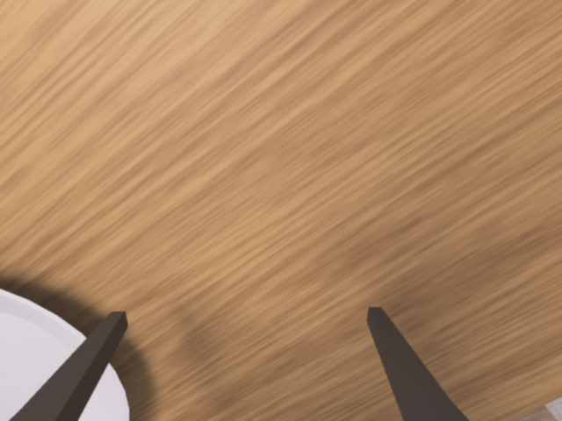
In image terms, is point x=43, y=247 left of the end effector?
a) Yes
b) No
Answer: a
In image terms, is point x=355, y=134 left of the end effector?
a) No
b) Yes
Answer: a
In image terms, is point x=46, y=370 left of the end effector?
a) Yes
b) No
Answer: a
How far past the fingertips, in the pointing direction, is point x=46, y=370?
a) 5.8cm
b) 3.7cm
Answer: b
What depth does the camera see point x=355, y=134 at?
a) 9.0cm
b) 15.8cm
Answer: b
How far must I push the gripper forward so the fingertips line up with point x=43, y=247?
a) 9.8cm
b) 4.3cm
c) 14.8cm
d) 6.5cm
Answer: b
